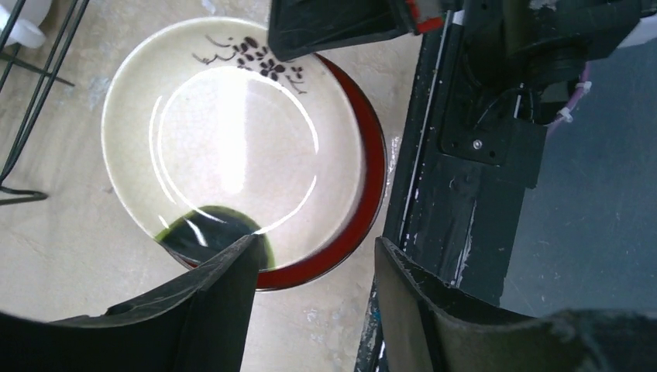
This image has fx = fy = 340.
**Hey, the gripper's getting a bit close to the dish rack at (21,195) — which way should it scoot sideways to back off?**
right

**Vertically in the frame, which direction is the white mug at (25,35) from the dish rack at (21,195): down or up?**
up

**Say left or right: where is the gripper relative to the white mug at (25,35) in the picture?**
right

**Would a 0.08m advance along the gripper axis move the fingertips beyond the level of the white mug at (25,35)?**
no

